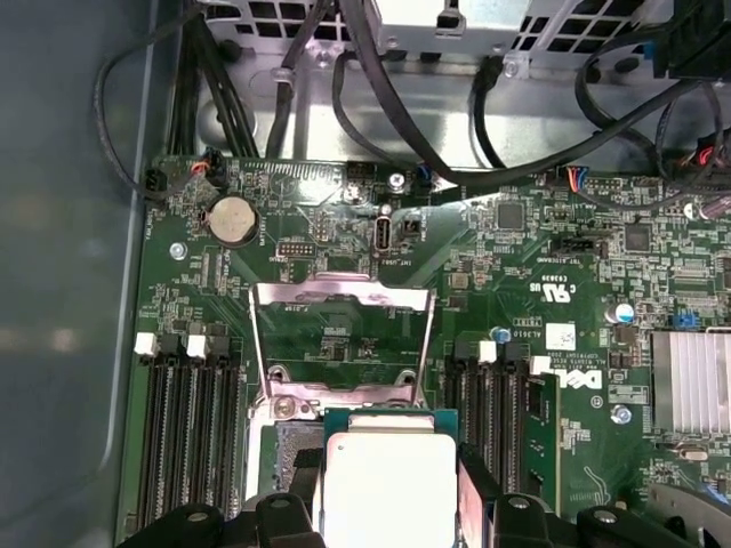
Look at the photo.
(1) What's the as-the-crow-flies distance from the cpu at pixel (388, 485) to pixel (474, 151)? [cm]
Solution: roughly 15.6 centimetres
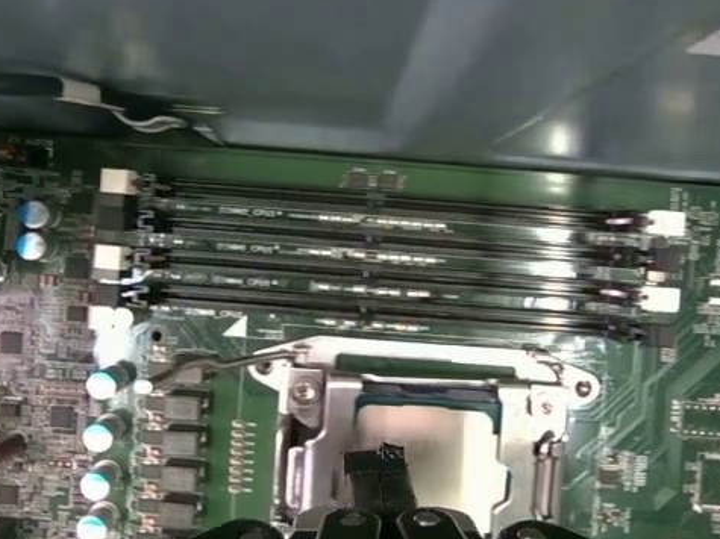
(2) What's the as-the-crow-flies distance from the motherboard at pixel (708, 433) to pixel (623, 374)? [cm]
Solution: roughly 3.2 centimetres
